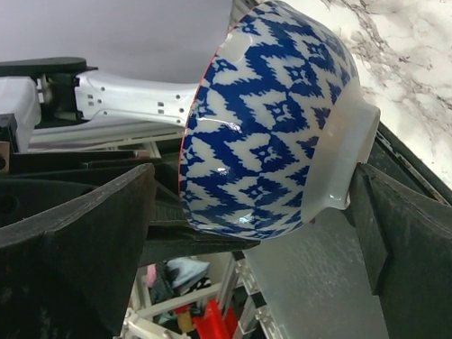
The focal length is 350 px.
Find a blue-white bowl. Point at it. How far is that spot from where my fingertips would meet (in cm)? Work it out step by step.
Where the fingertips would meet: at (253, 171), depth: about 14.9 cm
Blue-white bowl: at (281, 126), depth: about 12.3 cm
Ahead = object depth - fingertip depth = 12.3 - 14.9 = -2.6 cm
Right of the fingertips: about 1.1 cm
Down from the fingertips: about -1.9 cm
Total distance = sqrt(ahead^2 + right^2 + down^2) = sqrt((-2.6)^2 + 1.1^2 + (-1.9)^2) = 3.4 cm
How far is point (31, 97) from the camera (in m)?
0.426
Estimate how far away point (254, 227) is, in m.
0.140
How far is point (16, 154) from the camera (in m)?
0.174
